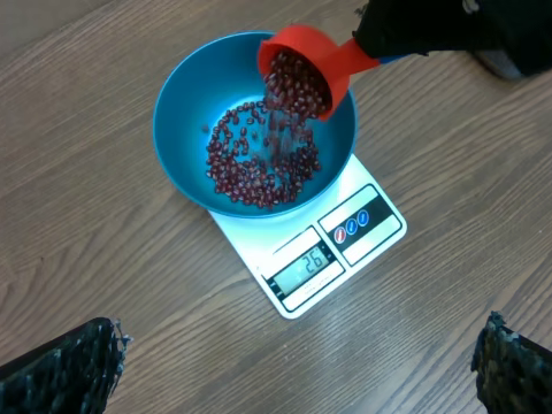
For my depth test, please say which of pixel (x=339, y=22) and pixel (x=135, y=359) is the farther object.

Pixel (x=339, y=22)

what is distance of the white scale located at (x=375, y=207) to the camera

Approximately 366 mm

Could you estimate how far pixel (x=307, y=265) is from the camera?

Approximately 357 mm

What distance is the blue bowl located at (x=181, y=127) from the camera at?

Approximately 344 mm

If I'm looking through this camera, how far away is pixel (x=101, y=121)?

Approximately 431 mm

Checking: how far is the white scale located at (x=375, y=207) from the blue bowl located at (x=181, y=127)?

Approximately 199 mm

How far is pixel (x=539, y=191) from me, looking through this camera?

Approximately 380 mm

